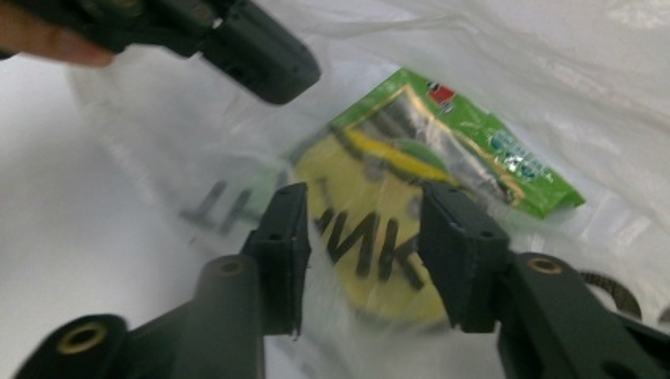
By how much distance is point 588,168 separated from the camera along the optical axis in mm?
187

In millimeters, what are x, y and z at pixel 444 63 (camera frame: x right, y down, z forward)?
(74, -84, 228)

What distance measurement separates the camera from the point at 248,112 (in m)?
0.237

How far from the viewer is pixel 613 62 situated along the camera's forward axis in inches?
8.29

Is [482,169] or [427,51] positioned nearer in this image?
[482,169]

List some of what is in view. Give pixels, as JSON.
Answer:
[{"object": "green snack packet", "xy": [465, 150]}]

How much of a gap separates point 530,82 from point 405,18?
98mm

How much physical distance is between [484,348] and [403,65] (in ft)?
0.581

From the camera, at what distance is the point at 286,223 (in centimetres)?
7.9

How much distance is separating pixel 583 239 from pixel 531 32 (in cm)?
14.1

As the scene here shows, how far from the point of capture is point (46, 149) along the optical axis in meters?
0.247

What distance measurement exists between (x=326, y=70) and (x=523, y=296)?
8.28 inches

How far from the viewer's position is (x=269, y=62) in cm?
14.0

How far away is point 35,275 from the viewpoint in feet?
0.682

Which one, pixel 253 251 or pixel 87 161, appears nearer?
pixel 253 251

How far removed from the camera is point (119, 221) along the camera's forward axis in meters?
0.215

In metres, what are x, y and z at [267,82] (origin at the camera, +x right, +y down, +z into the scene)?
(-0.028, -0.045, 0.147)

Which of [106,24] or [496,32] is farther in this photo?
[496,32]
